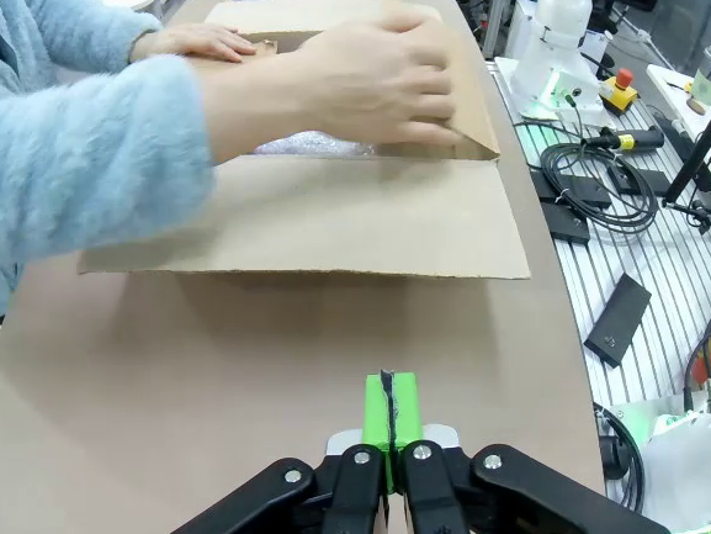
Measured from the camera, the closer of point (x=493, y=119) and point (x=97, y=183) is point (x=97, y=183).
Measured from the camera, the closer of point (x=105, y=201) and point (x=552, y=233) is point (x=105, y=201).
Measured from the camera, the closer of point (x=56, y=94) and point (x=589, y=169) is point (x=56, y=94).
